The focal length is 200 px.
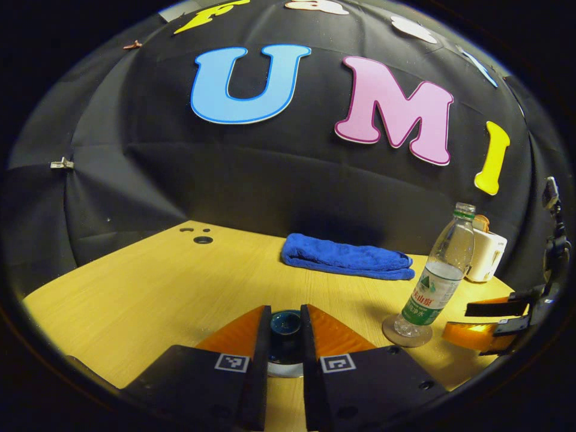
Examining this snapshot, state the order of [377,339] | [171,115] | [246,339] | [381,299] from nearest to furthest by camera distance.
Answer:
[246,339] < [377,339] < [381,299] < [171,115]

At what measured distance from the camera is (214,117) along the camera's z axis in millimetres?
404

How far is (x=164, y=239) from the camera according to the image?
0.445 metres

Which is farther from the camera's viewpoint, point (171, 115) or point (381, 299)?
point (171, 115)

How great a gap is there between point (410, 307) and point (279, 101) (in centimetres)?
53.4

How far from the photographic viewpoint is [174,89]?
1.202ft

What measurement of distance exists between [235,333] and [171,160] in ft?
1.894

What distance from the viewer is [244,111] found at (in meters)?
0.399

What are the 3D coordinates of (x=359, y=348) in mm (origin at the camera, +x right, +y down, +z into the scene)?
(40, 80, 73)

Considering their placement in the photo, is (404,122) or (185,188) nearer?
(404,122)

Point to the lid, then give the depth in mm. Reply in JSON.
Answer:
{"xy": [285, 324], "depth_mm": 118}

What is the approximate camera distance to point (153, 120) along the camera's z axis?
0.410 metres

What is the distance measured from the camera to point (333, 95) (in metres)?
0.375

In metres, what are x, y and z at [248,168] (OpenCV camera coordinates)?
(-0.104, -0.143, 0.485)

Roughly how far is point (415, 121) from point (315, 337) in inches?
22.18

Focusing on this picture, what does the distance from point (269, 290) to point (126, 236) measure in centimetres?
57.6

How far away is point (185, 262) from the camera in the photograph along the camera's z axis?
0.356 metres

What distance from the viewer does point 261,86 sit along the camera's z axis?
1.220 feet
